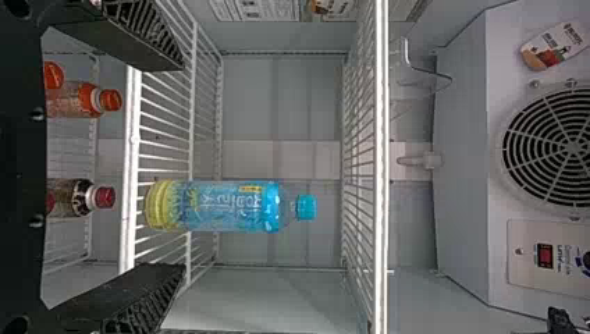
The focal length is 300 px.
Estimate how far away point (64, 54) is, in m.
0.651
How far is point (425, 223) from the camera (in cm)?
66.7
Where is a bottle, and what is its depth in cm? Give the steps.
Position in the image: (246, 206)
Edges: (145, 207), (316, 207)
Size in pixels = 316 − 145 = 171 px
True size ≈ 20.8 cm
Distance from the camera = focal length × true size ÷ size in pixels = 300 × 20.8 ÷ 171 = 36.5 cm
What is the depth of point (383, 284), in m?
0.326
